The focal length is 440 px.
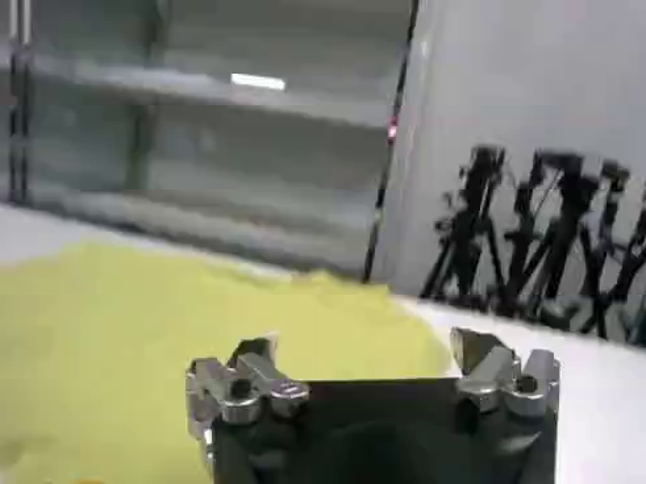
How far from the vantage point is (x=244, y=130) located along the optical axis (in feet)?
5.184

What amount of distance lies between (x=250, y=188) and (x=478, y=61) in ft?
2.981

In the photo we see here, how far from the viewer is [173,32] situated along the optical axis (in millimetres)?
1576

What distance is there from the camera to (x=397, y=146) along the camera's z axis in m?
1.007

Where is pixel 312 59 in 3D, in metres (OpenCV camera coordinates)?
(-0.033, -0.609, 1.477)

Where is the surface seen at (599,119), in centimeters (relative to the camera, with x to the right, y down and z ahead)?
(95.7, -42.6, 143.3)

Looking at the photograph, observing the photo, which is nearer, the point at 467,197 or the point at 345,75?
the point at 467,197

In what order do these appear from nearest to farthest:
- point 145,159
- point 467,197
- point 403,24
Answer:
point 467,197
point 403,24
point 145,159

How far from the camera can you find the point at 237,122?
1581 millimetres

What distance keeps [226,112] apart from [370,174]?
56.0cm

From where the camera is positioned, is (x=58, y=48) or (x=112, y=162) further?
(x=112, y=162)

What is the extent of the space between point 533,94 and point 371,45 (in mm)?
586

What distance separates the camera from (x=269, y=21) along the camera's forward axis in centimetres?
149.2

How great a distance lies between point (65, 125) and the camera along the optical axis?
1.274m

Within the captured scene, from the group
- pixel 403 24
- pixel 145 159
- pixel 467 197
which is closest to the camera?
pixel 467 197

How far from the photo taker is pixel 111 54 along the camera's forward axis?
1.384 meters

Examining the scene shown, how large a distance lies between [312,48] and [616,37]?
1.009 m

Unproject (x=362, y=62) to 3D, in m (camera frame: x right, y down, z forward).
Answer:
(0.132, -0.589, 1.435)

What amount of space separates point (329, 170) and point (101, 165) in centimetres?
72.8

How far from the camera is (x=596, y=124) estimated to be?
1.438 meters

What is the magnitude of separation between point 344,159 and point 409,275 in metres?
0.512

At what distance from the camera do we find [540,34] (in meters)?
1.414

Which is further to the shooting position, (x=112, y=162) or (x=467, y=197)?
(x=112, y=162)
